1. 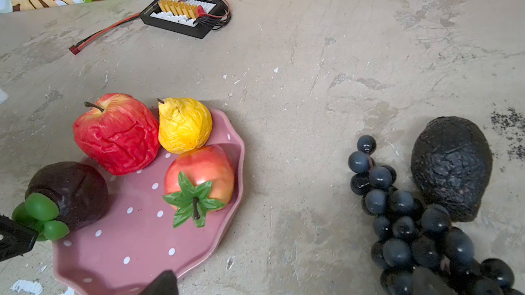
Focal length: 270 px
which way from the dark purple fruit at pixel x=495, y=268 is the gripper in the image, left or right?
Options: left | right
left
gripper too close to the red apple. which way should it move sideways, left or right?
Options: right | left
right
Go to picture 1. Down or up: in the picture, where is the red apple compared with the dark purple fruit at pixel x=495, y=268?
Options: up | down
up
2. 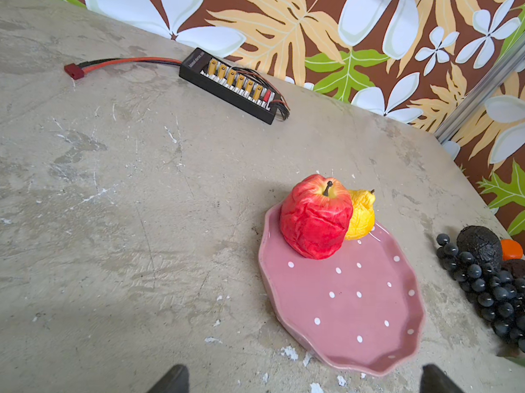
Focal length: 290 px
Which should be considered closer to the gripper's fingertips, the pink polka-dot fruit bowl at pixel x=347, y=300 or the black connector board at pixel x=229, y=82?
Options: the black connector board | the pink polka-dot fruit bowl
the pink polka-dot fruit bowl
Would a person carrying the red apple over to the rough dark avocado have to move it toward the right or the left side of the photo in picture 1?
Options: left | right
right
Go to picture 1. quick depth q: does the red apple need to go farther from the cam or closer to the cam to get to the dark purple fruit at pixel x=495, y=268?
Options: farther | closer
closer
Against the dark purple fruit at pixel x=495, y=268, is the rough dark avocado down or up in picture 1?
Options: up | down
up
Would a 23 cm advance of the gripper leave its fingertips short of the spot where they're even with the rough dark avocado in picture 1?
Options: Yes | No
No
